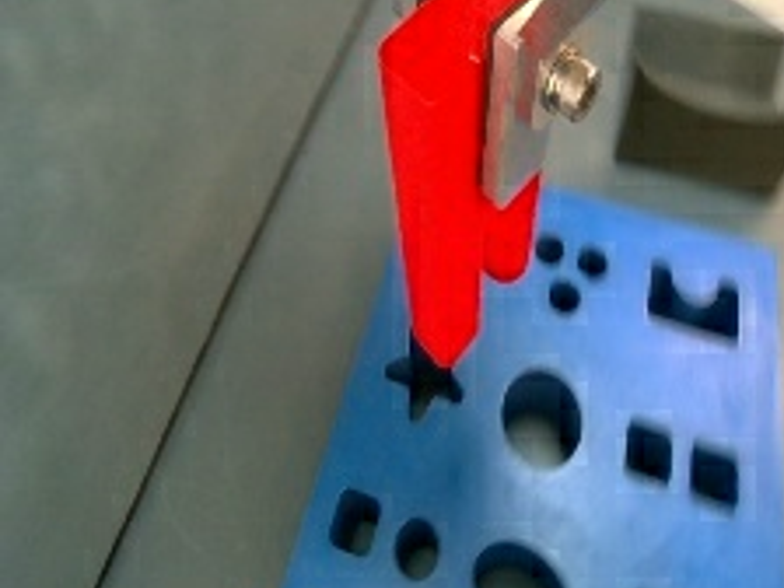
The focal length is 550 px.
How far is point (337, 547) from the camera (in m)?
0.287
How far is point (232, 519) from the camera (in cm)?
32.9
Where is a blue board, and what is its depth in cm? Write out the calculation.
Pixel: (610, 453)
Edges: (334, 441), (782, 441)
Apparent size = 782 - 334 = 448 px
Physical size ≈ 23.5 cm
Distance from the camera = focal length × physical size / apparent size = 550 × 23.5 / 448 = 28.9 cm
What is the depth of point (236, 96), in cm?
41.5
